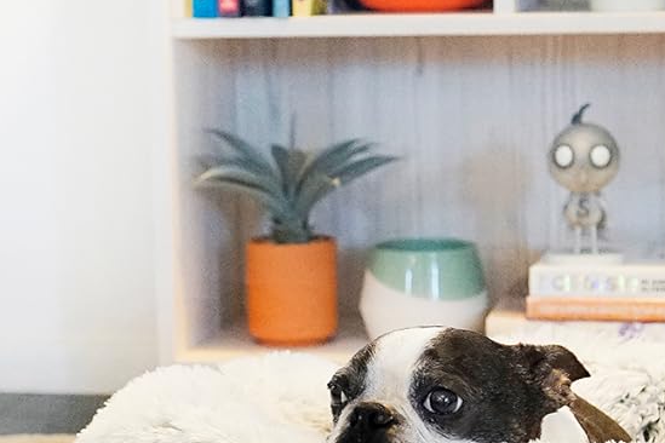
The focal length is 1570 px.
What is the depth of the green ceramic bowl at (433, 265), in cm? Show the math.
Edges: (366, 270), (484, 270)
Actual size ~ 15.2 cm
Size in pixels = 484 - 366 = 118 px
Depth = focal length * actual size / size in pixels = 1570 * 15.2 / 118 = 202.2 cm
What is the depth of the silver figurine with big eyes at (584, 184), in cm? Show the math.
Edges: (595, 123), (572, 249)
Actual size ~ 16.2 cm
Size in pixels = sqrt((595 - 572)**2 + (249 - 123)**2) = 128 px
Depth = focal length * actual size / size in pixels = 1570 * 16.2 / 128 = 198.7 cm
